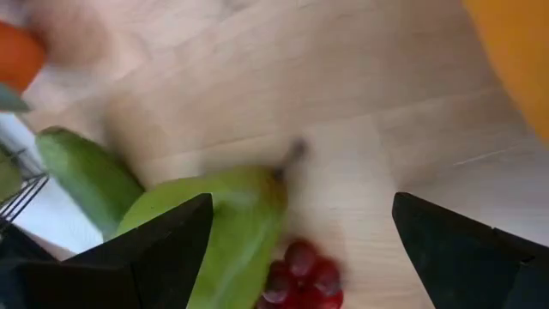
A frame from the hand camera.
- camera range to pixel [165, 115] (cm): 14.0
- farther item, pixel [478, 152] vs pixel [229, 258]: pixel [229, 258]
- pixel [405, 276] camera depth (cm): 14.0
- depth to pixel [348, 206] (cm): 12.6
- range to pixel [353, 74] (cm): 8.9
- pixel [360, 250] z-depth (cm): 14.2
